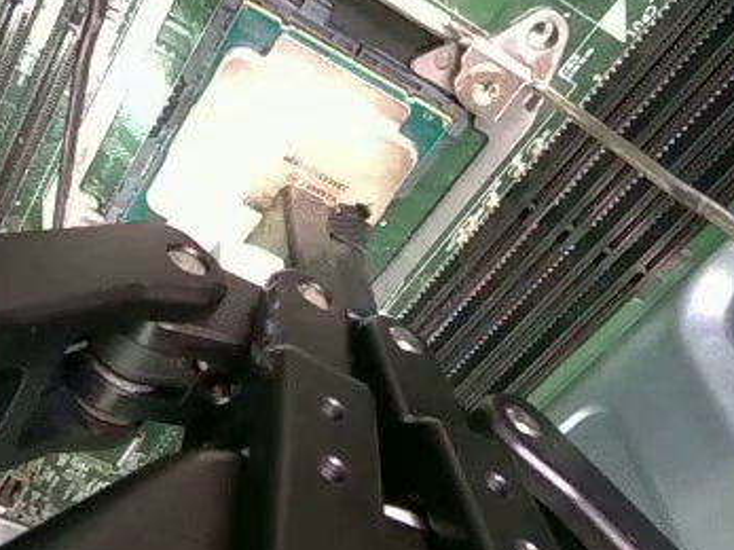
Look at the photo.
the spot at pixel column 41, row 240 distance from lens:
4 inches
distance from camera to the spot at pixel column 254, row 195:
7 inches
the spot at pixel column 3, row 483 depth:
8 inches
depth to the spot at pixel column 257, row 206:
7 inches
